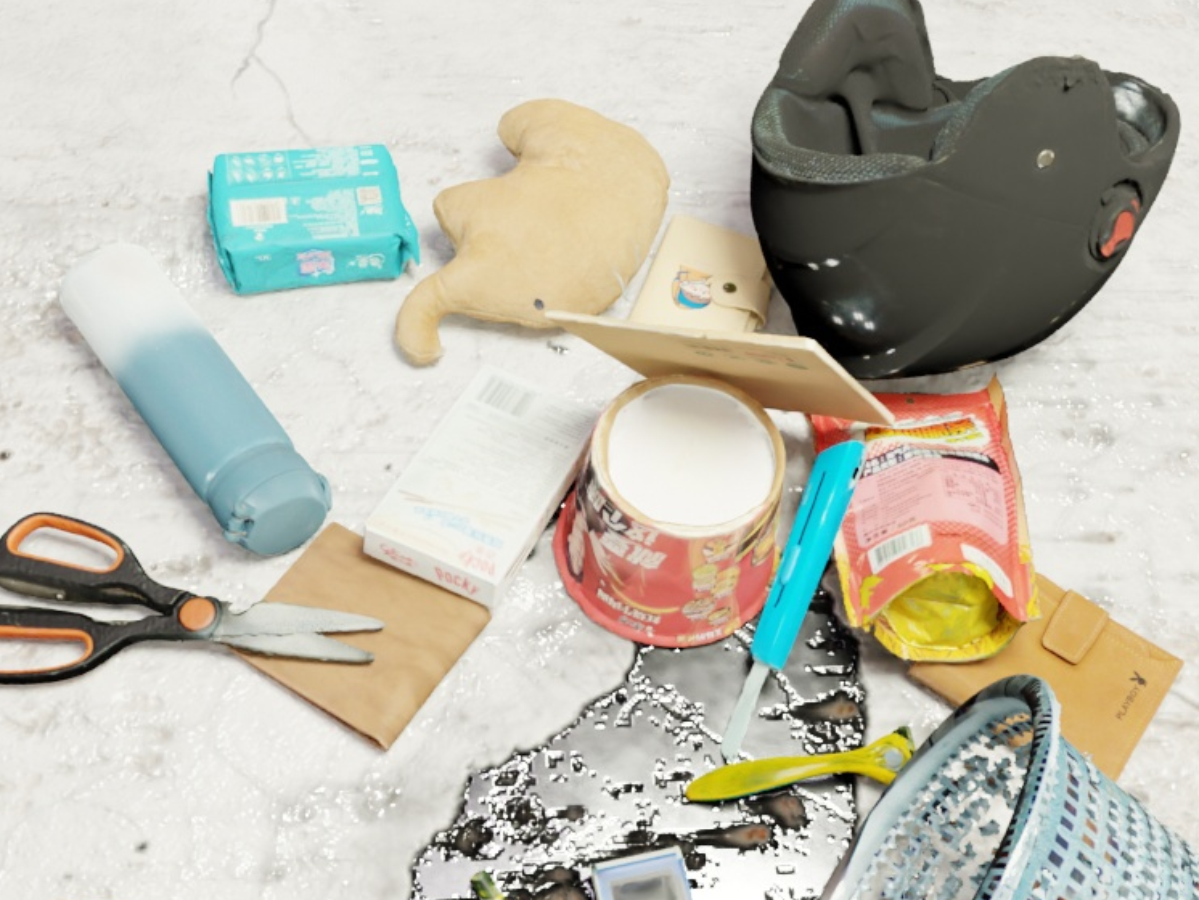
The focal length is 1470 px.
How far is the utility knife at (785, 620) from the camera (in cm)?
85.2
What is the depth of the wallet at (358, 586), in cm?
83.5
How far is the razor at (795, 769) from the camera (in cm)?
81.6
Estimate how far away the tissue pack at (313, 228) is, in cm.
97.2
